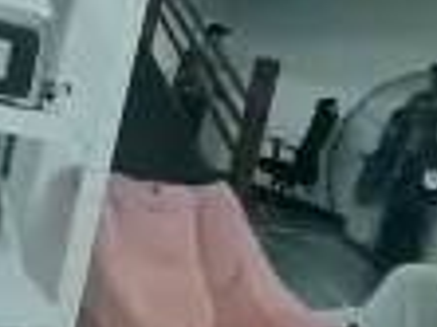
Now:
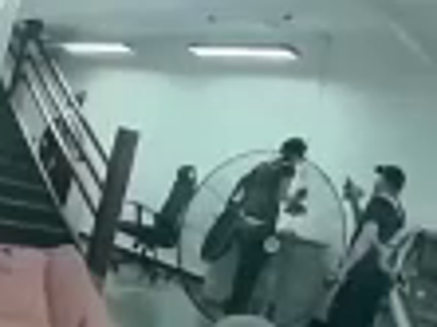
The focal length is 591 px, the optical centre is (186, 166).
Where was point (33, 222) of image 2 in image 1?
[181, 157]
